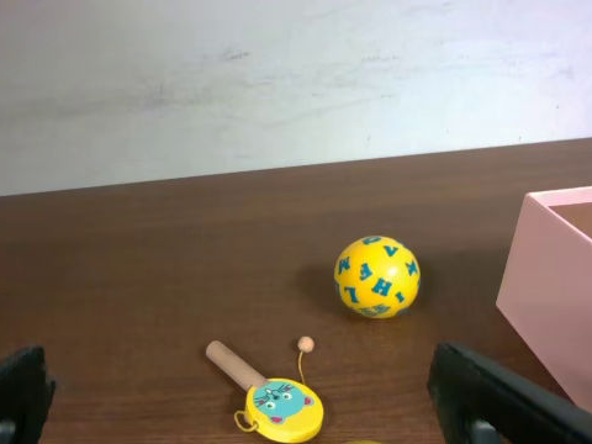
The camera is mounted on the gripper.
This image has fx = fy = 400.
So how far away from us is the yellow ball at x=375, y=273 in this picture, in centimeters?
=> 31.4 cm
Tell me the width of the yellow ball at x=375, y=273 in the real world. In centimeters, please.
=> 6.7 cm
